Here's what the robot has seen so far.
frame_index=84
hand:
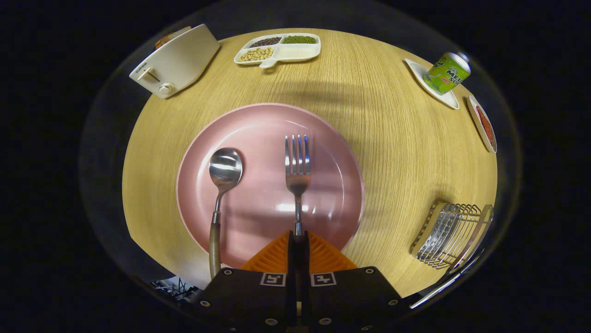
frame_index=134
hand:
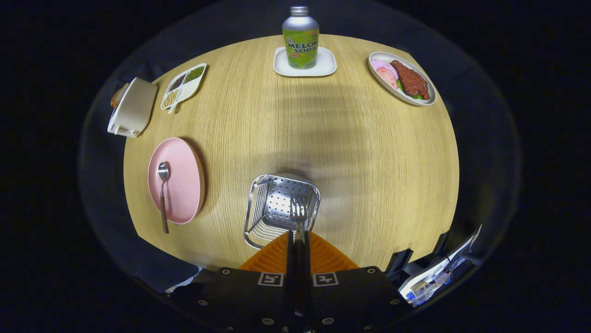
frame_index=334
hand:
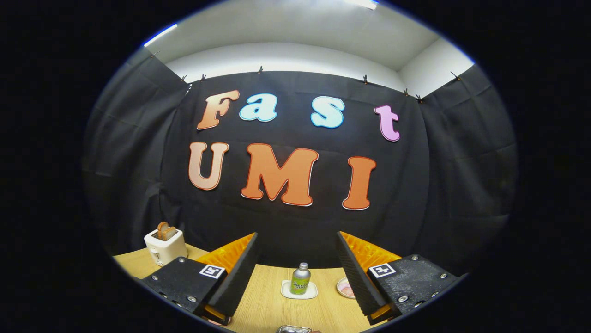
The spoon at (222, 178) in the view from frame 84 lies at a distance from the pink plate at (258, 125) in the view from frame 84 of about 8.1 centimeters.
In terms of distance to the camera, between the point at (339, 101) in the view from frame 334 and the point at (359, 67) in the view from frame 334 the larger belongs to the point at (359, 67) in the view from frame 334.
